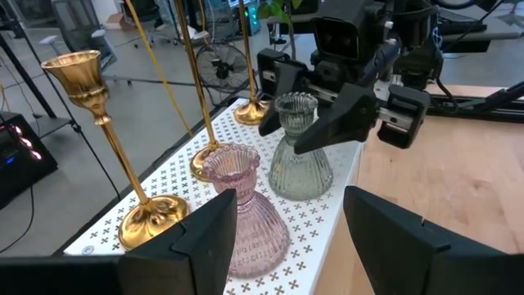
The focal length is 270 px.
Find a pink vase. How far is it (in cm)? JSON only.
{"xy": [232, 164], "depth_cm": 17.8}
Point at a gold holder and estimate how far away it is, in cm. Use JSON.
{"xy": [160, 210], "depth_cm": 24.5}
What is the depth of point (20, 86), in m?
3.053
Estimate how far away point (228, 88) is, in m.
2.651
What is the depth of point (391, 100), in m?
0.236
